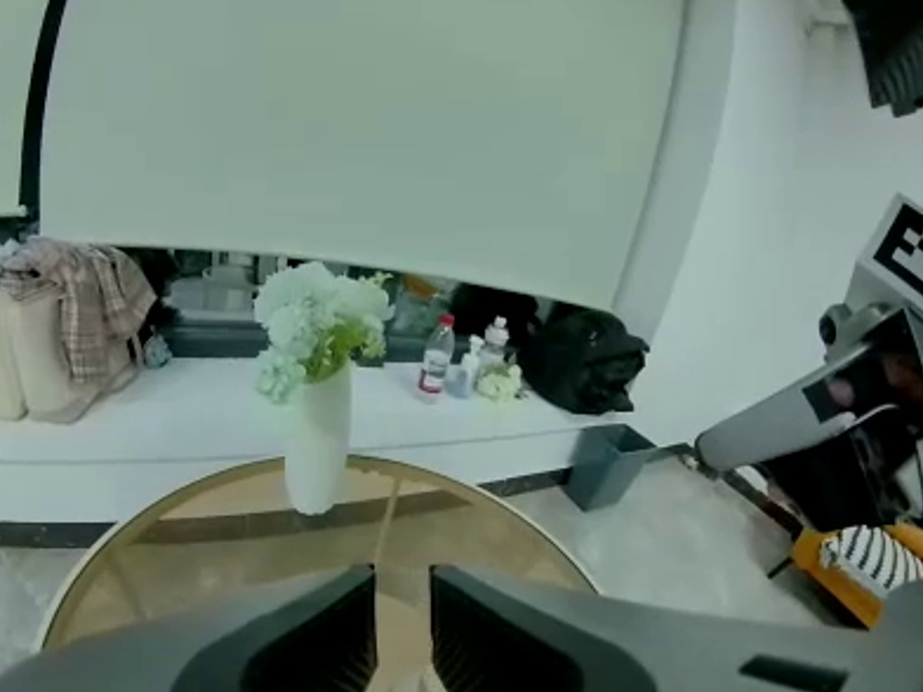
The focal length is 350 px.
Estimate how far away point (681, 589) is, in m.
0.890
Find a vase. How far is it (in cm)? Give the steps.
Pixel: (311, 443)
Edges: (288, 436), (349, 440)
Size in pixels = √((349 - 288)² + (440 - 436)²) = 61 px
Physical size ≈ 6.7 cm
Distance = focal length · physical size / size in pixels = 350 · 6.7 / 61 = 38.4 cm
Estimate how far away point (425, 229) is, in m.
0.822
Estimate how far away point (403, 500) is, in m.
0.563
